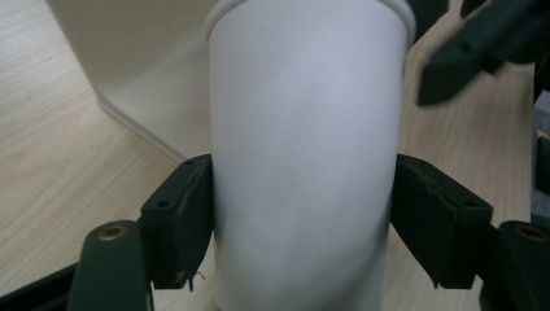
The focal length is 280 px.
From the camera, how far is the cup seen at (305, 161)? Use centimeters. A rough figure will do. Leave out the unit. 7
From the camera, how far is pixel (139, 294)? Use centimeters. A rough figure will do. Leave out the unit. 4
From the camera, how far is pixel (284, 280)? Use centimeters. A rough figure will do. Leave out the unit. 7
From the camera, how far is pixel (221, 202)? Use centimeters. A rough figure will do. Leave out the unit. 8
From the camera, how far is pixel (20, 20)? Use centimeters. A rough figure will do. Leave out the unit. 21
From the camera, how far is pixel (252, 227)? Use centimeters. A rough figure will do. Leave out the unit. 7
